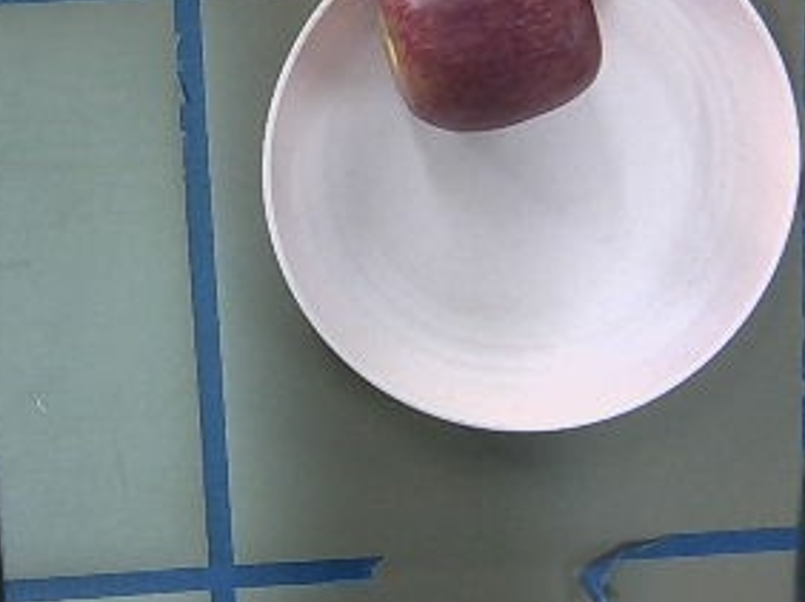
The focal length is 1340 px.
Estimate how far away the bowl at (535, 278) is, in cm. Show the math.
True size ≈ 19.6 cm
Edges: (264, 164), (797, 164)
Apparent size = 797 - 264 = 533 px
Depth = focal length · true size / apparent size = 1340 · 19.6 / 533 = 49.3 cm
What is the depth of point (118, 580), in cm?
53.3
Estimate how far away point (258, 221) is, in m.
0.51
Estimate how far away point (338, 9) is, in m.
0.48
